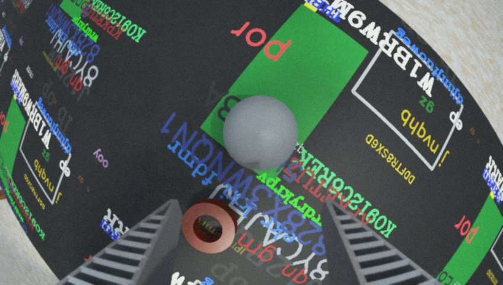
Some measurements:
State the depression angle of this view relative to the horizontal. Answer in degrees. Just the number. 85
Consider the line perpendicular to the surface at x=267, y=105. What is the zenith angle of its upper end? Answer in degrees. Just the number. 41
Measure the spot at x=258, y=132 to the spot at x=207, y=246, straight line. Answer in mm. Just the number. 139
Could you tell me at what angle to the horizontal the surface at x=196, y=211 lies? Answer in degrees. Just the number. 0
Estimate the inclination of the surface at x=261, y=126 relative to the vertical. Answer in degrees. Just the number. 81
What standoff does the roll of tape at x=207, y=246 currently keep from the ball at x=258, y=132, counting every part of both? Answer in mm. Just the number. 52
